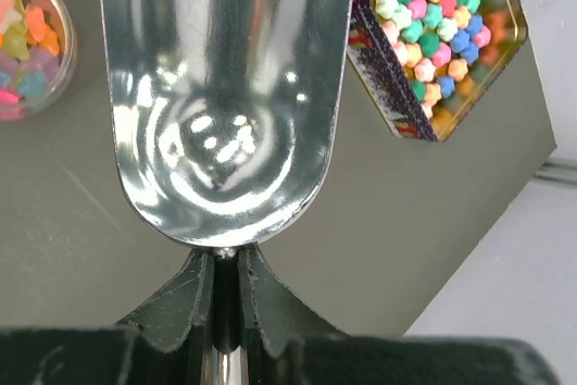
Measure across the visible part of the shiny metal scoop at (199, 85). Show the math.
Actual size ≈ 6.7 cm
Edges: (110, 85), (340, 85)
Apparent size = 340 - 110 = 230 px
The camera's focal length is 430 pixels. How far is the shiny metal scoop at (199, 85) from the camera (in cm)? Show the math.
Distance = focal length × actual size / apparent size = 430 × 6.7 / 230 = 12.5 cm
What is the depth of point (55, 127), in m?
0.299
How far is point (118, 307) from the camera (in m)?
0.348
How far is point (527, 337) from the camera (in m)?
0.492
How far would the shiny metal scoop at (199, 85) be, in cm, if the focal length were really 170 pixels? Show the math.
Distance = focal length × actual size / apparent size = 170 × 6.7 / 230 = 5.0 cm
